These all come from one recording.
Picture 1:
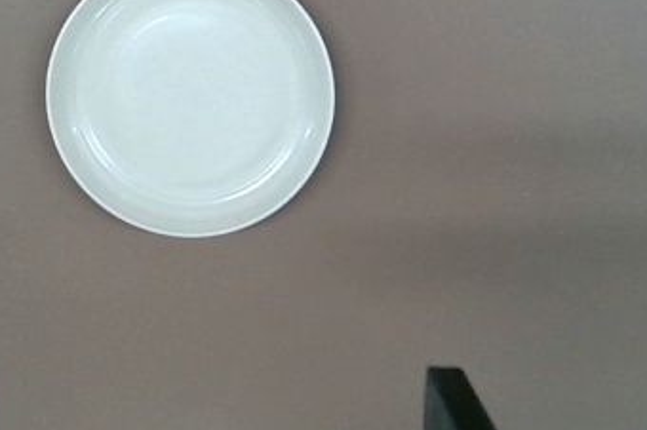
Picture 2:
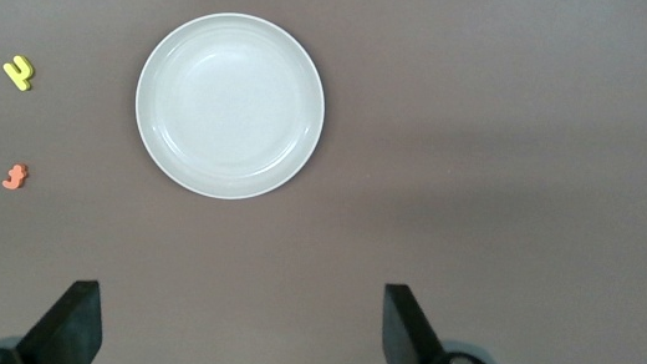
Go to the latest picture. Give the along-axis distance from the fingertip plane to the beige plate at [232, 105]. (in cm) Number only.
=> 36.9
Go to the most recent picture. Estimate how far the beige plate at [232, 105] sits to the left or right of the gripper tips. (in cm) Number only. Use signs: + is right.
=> -3.6
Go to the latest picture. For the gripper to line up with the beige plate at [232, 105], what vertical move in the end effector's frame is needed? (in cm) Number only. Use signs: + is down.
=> -3.2
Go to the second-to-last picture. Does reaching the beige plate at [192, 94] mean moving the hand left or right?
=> left
